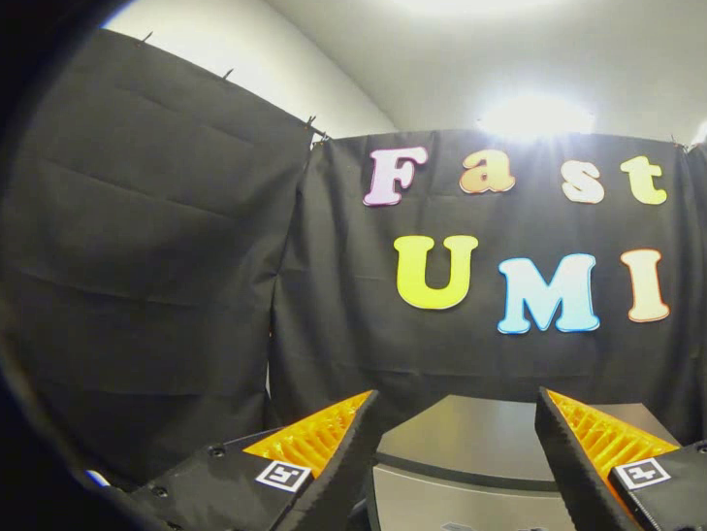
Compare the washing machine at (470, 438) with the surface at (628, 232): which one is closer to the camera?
Should be the washing machine at (470, 438).
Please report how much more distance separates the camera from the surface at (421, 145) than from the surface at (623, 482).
The surface at (421, 145) sits 127.4 cm further back.
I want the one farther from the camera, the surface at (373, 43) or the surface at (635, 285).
The surface at (373, 43), it's more distant.
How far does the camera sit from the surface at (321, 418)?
It's 11.8 cm away.
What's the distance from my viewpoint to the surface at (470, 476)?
Approximately 23.9 cm.
